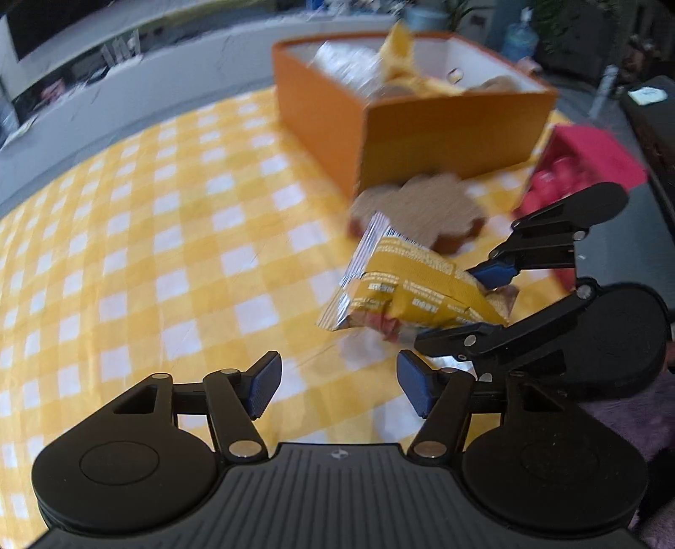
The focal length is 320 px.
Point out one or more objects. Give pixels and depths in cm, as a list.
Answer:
- box (443, 135): 25.0 cm

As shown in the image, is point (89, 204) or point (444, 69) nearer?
point (89, 204)

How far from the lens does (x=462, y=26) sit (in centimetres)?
154.8

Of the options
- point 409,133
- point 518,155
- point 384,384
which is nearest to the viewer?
point 384,384

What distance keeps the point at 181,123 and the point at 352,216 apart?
0.336 m

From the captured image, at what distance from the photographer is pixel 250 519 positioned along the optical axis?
4.3 cm

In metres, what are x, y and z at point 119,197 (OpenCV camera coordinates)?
(-0.267, -0.104, 0.310)

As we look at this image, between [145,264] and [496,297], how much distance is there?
0.298 metres

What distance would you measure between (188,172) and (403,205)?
0.250 m

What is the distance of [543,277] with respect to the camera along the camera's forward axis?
257 mm

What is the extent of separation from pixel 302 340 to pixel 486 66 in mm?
445

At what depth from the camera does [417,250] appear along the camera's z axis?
18.6cm

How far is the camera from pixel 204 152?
1.137ft

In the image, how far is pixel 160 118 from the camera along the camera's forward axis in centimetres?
119.3

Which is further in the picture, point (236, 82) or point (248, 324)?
point (236, 82)

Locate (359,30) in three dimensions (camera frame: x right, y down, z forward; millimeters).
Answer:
(116, -1318, 1264)

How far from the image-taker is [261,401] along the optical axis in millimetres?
107

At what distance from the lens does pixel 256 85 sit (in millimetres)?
1321
